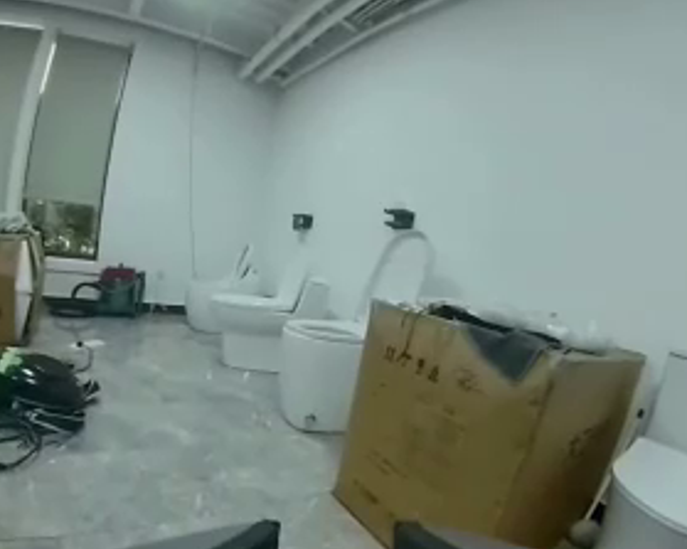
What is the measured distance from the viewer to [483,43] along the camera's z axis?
1828 mm

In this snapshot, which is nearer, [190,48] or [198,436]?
[198,436]

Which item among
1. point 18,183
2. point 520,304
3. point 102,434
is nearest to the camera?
point 102,434

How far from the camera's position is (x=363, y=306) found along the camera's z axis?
6.381ft

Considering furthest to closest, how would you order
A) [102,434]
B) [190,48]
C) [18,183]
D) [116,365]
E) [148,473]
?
[190,48] > [18,183] > [116,365] > [102,434] > [148,473]

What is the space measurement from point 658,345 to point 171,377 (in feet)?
7.03

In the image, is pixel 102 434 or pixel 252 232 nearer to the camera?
pixel 102 434

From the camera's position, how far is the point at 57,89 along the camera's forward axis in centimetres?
280.3

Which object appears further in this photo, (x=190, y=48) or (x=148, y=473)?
(x=190, y=48)

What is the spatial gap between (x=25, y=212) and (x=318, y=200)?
8.669ft

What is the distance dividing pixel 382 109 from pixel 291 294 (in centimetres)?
134.3

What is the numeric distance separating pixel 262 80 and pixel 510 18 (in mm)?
2482

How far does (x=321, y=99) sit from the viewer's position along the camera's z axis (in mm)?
3063

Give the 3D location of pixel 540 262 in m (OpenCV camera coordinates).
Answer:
(0.819, -0.071, 1.474)

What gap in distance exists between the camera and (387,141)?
2340 mm

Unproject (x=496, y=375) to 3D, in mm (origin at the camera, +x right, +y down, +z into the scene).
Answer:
(300, 190, 680)

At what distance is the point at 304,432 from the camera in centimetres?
146.6

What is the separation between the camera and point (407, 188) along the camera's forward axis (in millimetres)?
2157

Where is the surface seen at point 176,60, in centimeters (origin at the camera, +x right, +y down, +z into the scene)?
(-154.3, -207.7, 323.5)

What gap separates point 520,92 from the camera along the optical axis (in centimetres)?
163.6

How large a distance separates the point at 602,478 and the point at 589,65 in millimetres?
1642

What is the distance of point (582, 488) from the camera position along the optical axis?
89.4cm

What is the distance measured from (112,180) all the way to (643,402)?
3.93 meters
